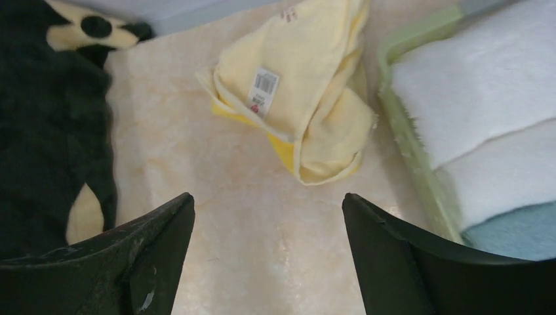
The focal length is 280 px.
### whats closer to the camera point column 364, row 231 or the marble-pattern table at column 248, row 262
Point column 364, row 231.

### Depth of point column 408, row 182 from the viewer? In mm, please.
Around 276 millimeters.

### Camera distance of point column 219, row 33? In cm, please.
Around 33.1 centimeters.

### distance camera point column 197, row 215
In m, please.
Around 0.316 meters.

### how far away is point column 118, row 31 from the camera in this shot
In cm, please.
Around 33.0 centimeters.

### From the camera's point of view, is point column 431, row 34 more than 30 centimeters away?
Nope.

